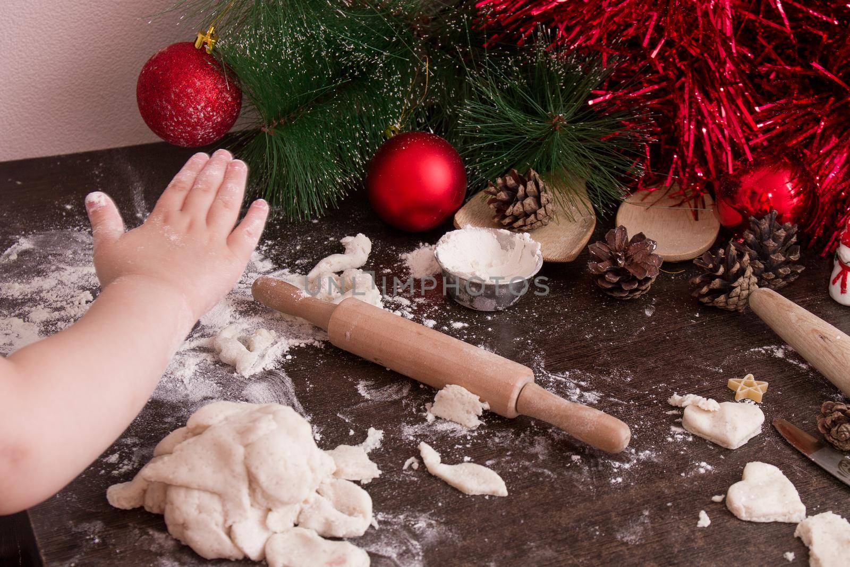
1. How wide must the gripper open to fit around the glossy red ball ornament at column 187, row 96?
7.1 cm
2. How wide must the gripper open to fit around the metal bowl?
6.8 cm
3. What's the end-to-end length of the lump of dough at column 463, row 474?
5.4 cm
